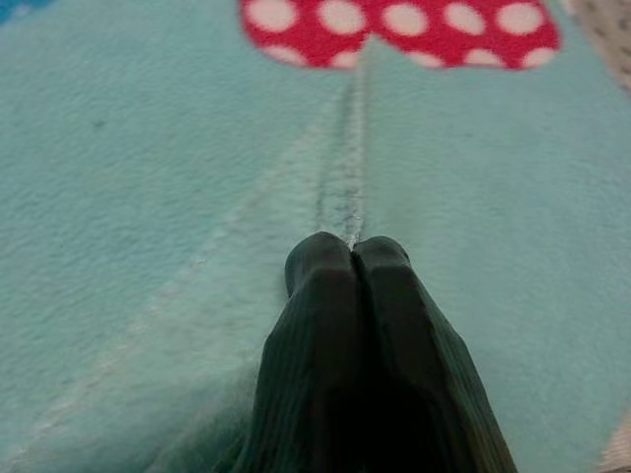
| the spot at pixel (248, 155) camera distance | 0.110 m. |
| range to the spot at pixel (116, 448) | 0.082 m. |
| the spot at pixel (311, 206) z-depth | 0.108 m. |
| farther object (the spot at pixel (340, 22) | the spot at pixel (102, 324)) | The spot at pixel (340, 22). |
| the spot at pixel (265, 44) depth value | 0.120 m. |
| real distance the spot at pixel (248, 155) to the spot at pixel (340, 22) | 0.056 m. |
| the spot at pixel (368, 31) range from camera | 0.129 m. |
| straight-line distance the spot at pixel (368, 31) to the spot at pixel (311, 206) | 0.064 m. |
